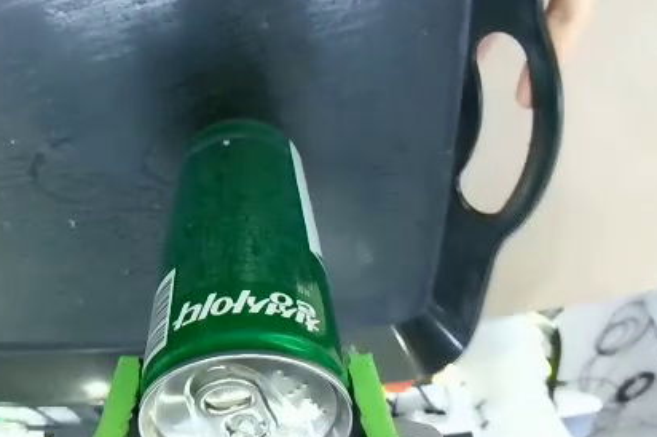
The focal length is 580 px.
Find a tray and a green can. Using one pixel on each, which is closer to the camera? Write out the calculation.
Tray: pixel (8, 3), depth ≈ 23.1 cm
Green can: pixel (246, 402), depth ≈ 11.7 cm
Depths: 11.7 < 23.1
Answer: green can
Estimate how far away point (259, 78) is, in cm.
26.4
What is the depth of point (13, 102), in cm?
25.7
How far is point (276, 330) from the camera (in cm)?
11.7
